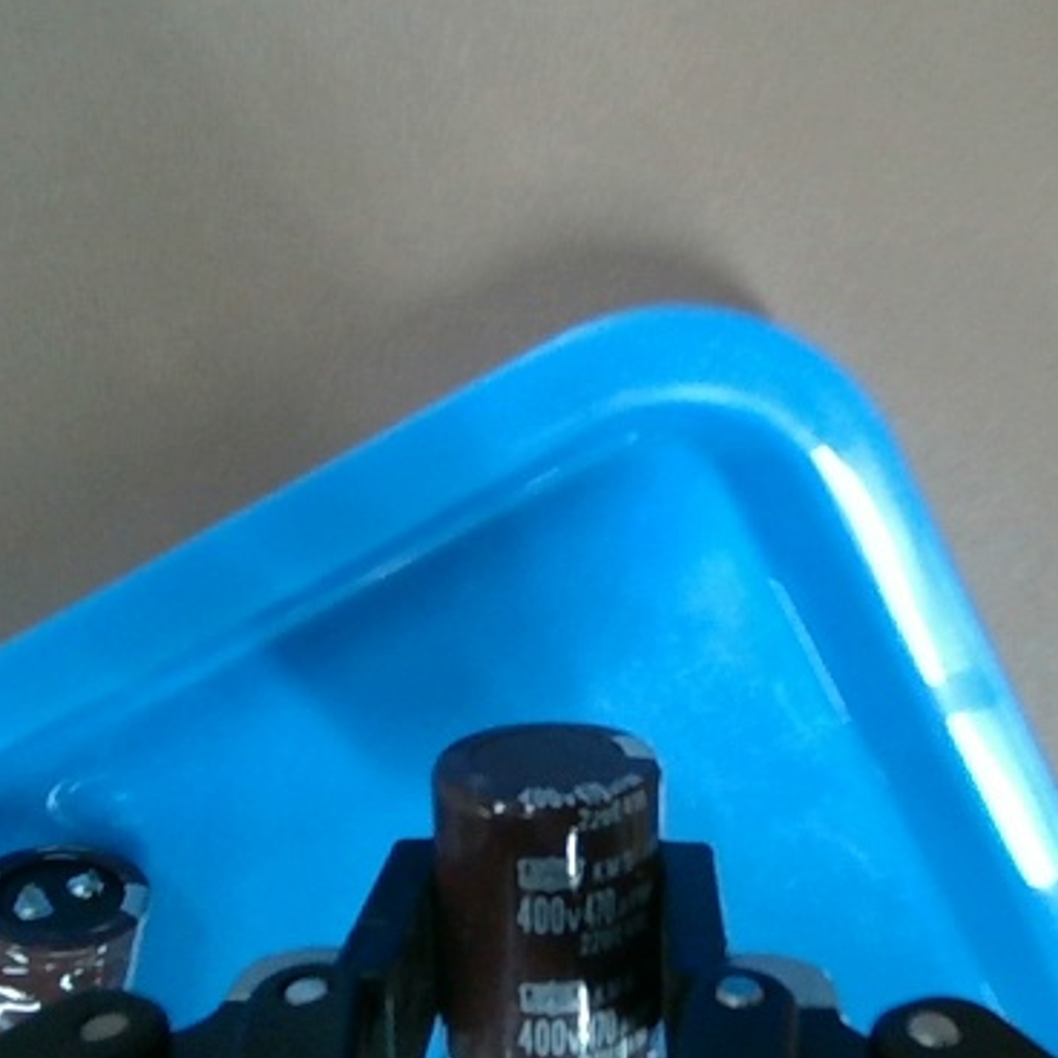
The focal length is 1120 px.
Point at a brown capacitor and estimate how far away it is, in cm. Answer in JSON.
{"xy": [544, 935], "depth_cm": 13.2}
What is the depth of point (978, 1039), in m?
0.108
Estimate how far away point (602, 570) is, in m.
0.195
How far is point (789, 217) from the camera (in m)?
0.185
